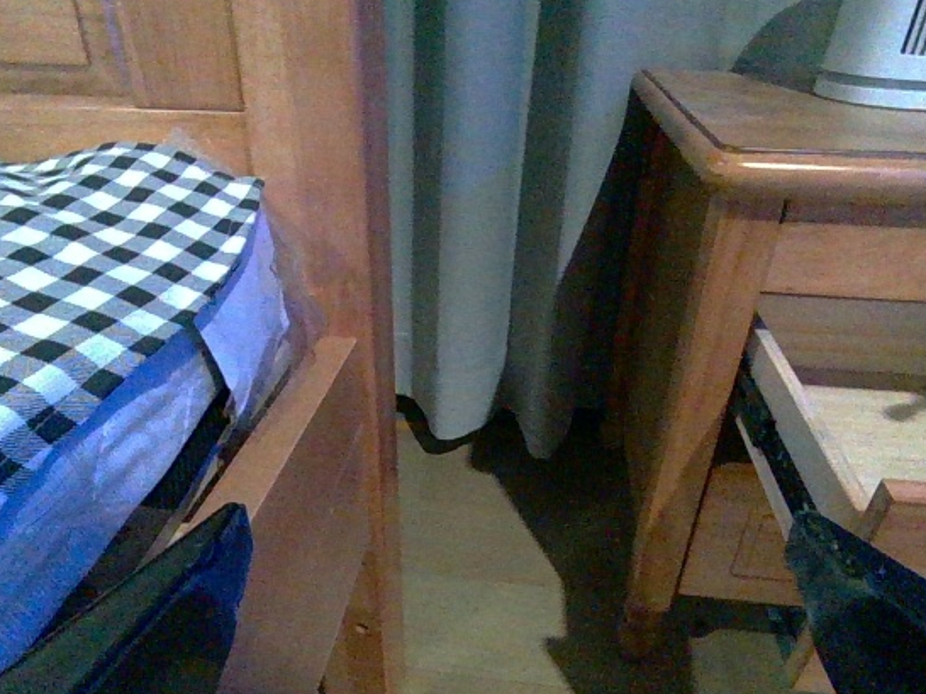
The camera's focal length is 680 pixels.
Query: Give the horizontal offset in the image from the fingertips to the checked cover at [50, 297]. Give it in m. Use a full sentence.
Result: The lateral offset of the checked cover at [50, 297] from the gripper fingertips is 0.151 m to the left.
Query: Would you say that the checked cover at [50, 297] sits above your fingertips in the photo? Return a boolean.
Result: True.
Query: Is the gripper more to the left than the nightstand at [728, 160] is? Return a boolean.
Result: true
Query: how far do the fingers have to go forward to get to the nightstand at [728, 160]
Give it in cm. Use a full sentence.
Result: The remaining forward travel before the fingers are even with the nightstand at [728, 160] is 32.6 cm.
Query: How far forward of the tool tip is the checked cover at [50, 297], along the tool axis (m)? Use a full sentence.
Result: Measured along the approach axis, the fingertips are short of the checked cover at [50, 297] by 0.143 m.
